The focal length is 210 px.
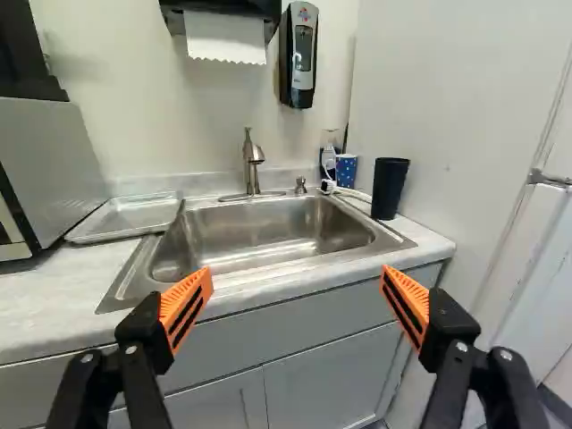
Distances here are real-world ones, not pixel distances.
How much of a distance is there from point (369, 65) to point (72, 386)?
94.8 centimetres

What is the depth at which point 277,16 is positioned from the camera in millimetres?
559

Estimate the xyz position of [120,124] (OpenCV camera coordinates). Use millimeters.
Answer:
(-579, -328, 701)

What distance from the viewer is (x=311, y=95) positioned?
0.77 metres

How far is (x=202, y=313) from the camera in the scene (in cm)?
36.4

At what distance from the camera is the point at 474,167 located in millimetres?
451

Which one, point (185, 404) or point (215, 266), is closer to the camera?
point (185, 404)

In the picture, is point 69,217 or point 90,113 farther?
point 90,113

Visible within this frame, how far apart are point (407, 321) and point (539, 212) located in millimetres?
425

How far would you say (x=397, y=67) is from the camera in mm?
612

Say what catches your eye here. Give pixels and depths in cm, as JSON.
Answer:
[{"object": "tall dark cup", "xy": [388, 187], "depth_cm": 59.2}, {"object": "small bottle", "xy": [328, 147], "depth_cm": 88.4}, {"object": "shallow tray", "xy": [125, 217], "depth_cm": 67.5}, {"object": "steel sink", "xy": [269, 233], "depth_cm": 84.3}, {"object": "soap dispenser", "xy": [298, 54], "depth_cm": 70.2}]

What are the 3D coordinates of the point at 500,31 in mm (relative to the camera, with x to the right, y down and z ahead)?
(382, -354, 372)

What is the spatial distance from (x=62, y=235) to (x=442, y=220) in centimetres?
95.5

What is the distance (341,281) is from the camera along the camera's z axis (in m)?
0.43

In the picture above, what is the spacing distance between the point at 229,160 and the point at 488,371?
89.8 centimetres

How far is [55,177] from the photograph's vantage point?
465 mm

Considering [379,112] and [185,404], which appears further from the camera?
[379,112]

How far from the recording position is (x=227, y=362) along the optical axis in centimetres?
41.2
